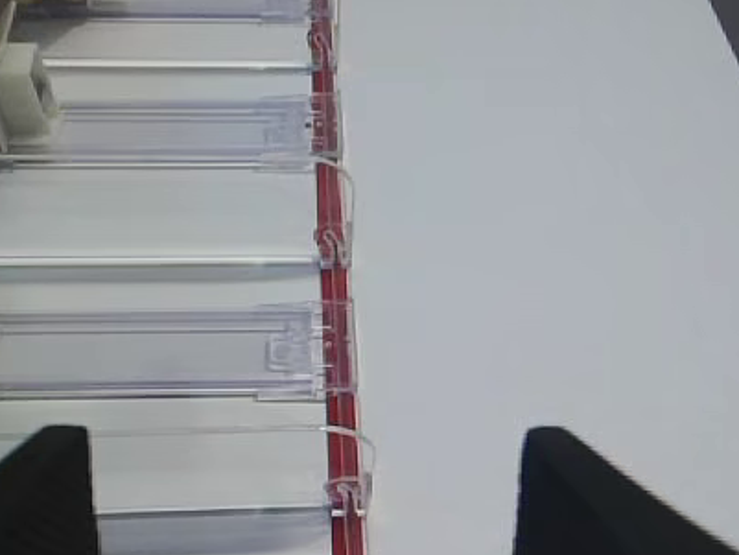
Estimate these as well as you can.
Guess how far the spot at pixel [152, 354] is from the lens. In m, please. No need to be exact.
0.33 metres
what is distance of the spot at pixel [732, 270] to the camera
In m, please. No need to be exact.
0.38 metres
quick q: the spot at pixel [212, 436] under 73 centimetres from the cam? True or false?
True
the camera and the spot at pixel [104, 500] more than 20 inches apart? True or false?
False
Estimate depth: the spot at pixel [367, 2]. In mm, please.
467 millimetres
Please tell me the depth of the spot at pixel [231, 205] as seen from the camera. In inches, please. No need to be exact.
15 inches
